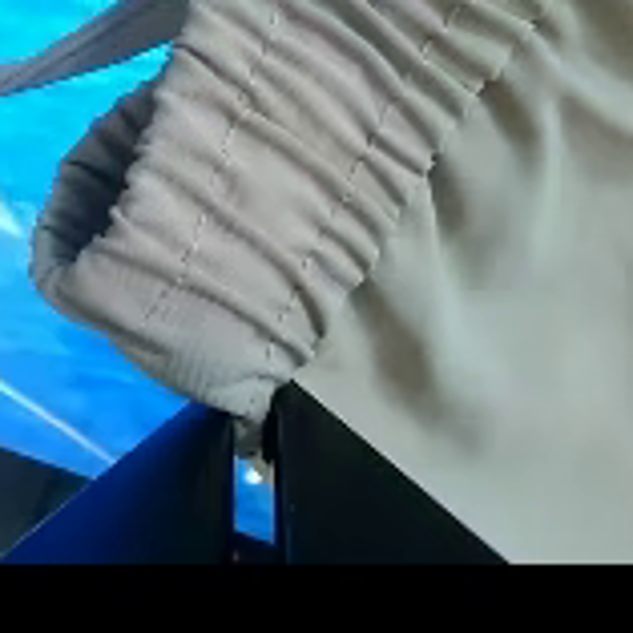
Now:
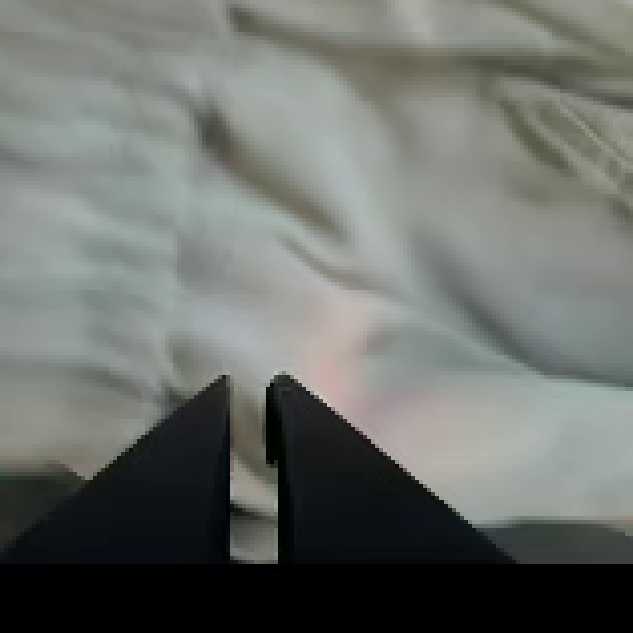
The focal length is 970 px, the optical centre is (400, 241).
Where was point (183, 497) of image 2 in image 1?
on the gripper
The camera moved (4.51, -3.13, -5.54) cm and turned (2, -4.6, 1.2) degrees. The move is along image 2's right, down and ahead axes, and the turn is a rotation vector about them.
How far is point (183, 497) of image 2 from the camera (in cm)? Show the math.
Match in image 1: it moves with the camera, so can't triangulate
Depth: about 11.4 cm
